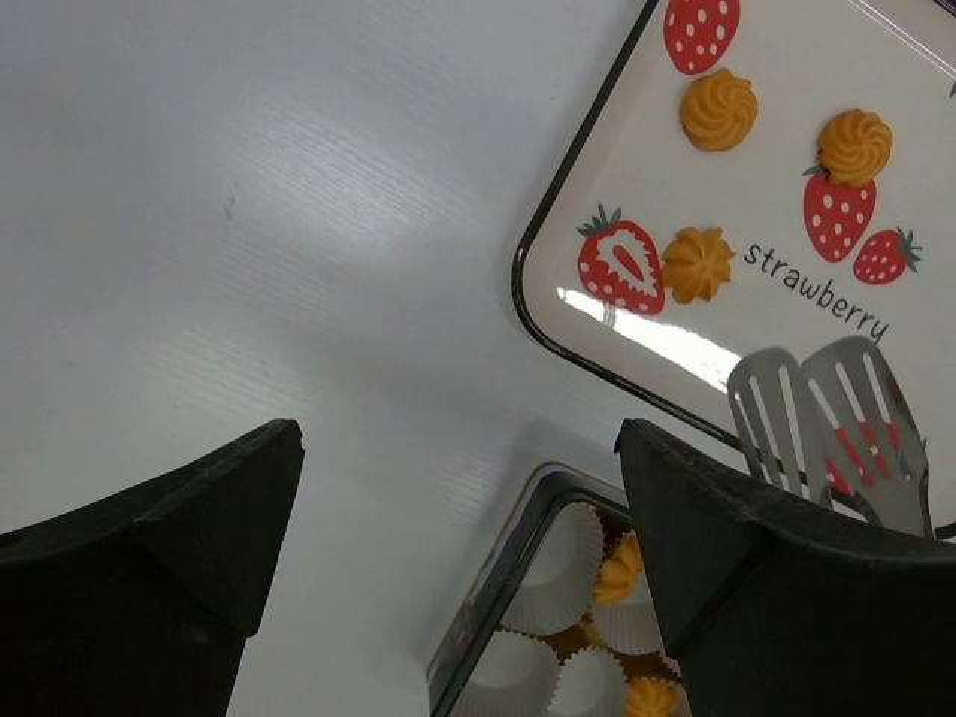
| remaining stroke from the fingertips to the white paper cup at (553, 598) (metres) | 0.030 |
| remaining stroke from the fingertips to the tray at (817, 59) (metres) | 0.249 |
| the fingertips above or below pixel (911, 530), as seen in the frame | above |
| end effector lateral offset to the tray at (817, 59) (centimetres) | 19.1 right |
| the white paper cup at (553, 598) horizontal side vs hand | right |
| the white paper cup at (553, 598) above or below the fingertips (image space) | below |
